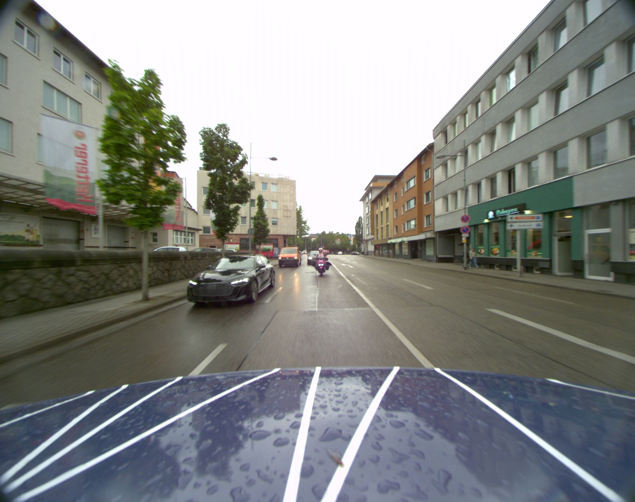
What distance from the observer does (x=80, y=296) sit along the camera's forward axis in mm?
6991

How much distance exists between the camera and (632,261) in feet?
30.9

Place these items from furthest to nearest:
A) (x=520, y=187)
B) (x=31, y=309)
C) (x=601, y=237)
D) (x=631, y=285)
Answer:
1. (x=520, y=187)
2. (x=601, y=237)
3. (x=631, y=285)
4. (x=31, y=309)

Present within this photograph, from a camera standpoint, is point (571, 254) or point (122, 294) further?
point (571, 254)

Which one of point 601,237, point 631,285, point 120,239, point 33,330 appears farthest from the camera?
point 120,239

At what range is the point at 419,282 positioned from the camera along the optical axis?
1114 centimetres

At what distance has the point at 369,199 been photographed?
5861 cm

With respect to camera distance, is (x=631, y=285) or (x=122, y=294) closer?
(x=122, y=294)

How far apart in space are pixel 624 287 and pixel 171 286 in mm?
19272

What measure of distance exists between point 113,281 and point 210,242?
114ft

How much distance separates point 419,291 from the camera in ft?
28.5

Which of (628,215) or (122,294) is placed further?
(628,215)

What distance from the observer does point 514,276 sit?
1375 centimetres

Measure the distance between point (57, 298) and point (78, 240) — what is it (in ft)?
61.6

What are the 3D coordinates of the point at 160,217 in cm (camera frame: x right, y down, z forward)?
(-489, -103, 724)

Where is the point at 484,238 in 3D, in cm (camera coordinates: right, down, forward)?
(1312, -94, 1807)

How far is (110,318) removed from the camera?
19.1ft

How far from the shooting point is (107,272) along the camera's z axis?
786cm

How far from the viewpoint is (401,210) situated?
36.0 meters

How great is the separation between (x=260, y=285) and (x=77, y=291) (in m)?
5.25

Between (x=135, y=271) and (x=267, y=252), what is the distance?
1241 inches

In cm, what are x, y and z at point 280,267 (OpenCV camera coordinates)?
(-354, 156, 2245)

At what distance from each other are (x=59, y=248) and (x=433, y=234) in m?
33.7
